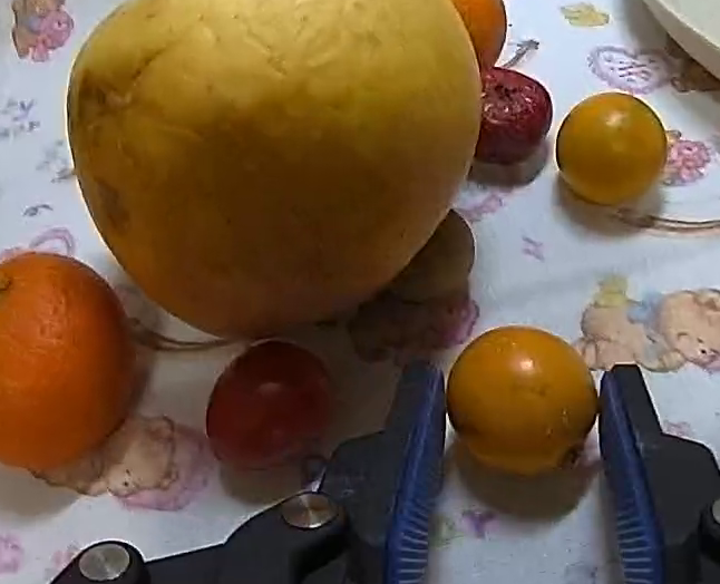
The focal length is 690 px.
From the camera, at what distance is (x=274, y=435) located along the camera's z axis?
13.3 cm

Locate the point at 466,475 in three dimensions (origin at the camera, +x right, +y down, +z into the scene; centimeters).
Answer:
(2.0, 3.7, 13.4)

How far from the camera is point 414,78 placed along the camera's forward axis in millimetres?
110

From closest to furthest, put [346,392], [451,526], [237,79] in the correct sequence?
[237,79], [451,526], [346,392]

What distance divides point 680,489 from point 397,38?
0.08 metres

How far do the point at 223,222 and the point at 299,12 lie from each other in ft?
0.12

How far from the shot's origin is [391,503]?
0.09 m

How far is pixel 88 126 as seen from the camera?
0.11 meters

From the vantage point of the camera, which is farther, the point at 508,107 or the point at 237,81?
the point at 508,107

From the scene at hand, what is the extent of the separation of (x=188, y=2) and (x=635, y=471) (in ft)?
0.32

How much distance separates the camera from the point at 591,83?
0.20 meters

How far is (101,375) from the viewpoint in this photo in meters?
0.14

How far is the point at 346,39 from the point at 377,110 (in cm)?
1.3

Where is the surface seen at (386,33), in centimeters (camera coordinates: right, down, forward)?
(0.3, -4.2, 10.7)

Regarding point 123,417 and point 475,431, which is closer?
point 475,431

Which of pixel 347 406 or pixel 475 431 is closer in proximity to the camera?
pixel 475 431

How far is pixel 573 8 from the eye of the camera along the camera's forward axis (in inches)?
8.72

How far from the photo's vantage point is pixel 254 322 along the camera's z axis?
0.13m

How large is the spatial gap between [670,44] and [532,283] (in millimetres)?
112

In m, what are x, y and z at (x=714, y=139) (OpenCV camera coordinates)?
(0.101, -0.043, 0.174)

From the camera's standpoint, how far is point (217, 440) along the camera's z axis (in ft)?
0.44

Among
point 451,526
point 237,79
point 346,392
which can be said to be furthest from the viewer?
point 346,392

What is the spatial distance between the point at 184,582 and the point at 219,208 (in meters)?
0.06
